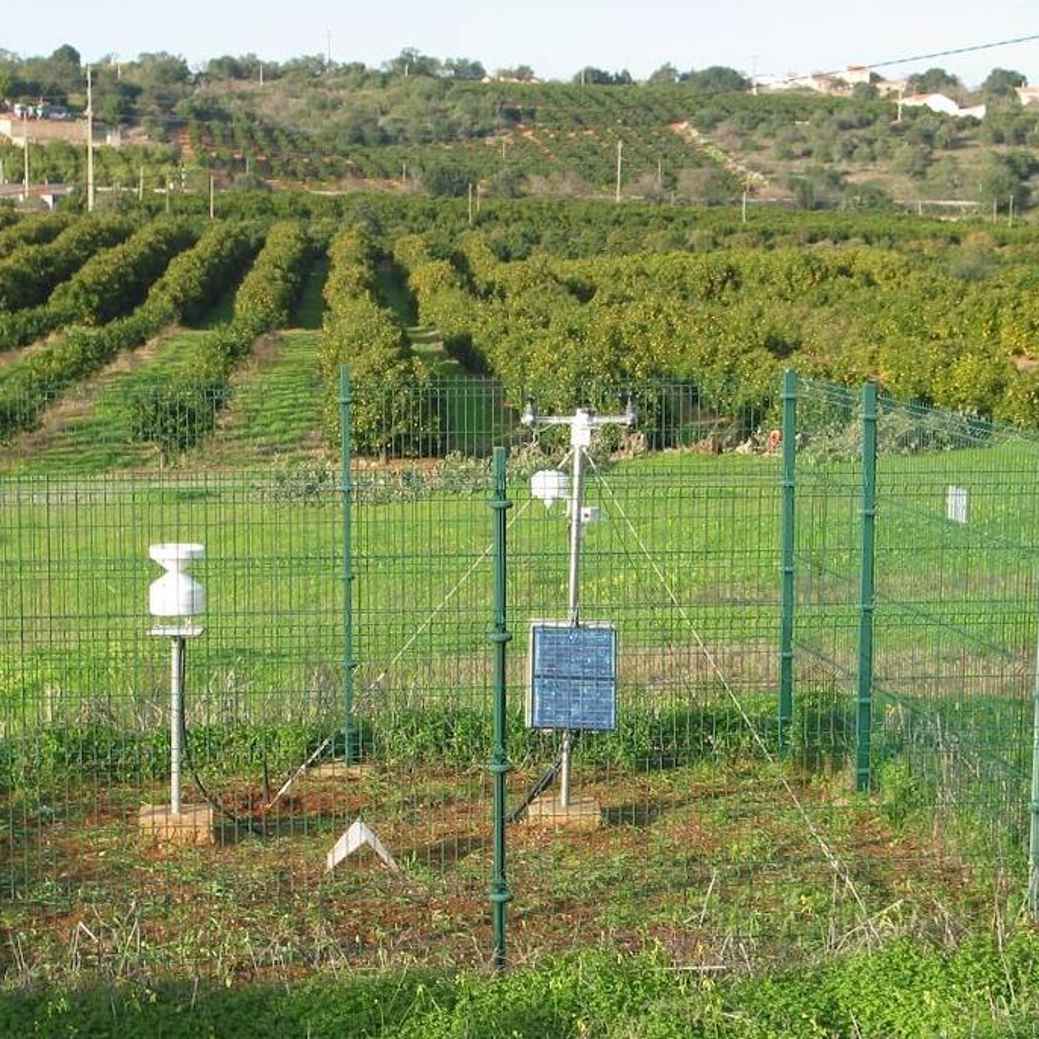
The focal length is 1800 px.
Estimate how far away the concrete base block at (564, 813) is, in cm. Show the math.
Opposite edges: (526, 811), (603, 816)
Real size ≈ 33.1 cm
Size in the image = sqrt((603 - 526)^2 + (816 - 811)^2) = 77 px
Depth = focal length * real size / size in the image = 1800 * 33.1 / 77 = 773.8 cm
